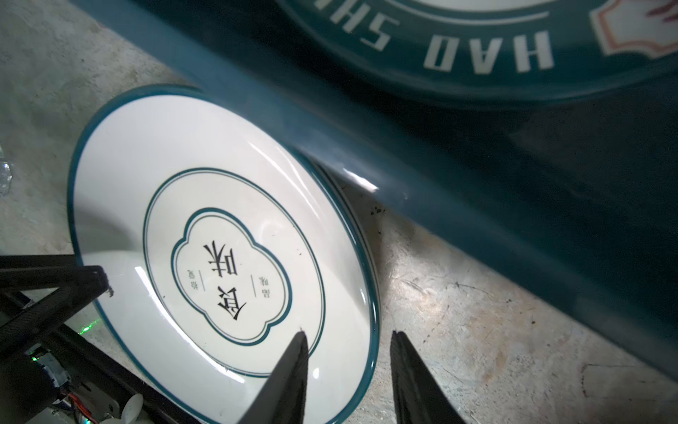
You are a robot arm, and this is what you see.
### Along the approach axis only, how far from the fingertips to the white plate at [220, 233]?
0.058 m

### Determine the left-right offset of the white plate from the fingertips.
Left by 0.074 m

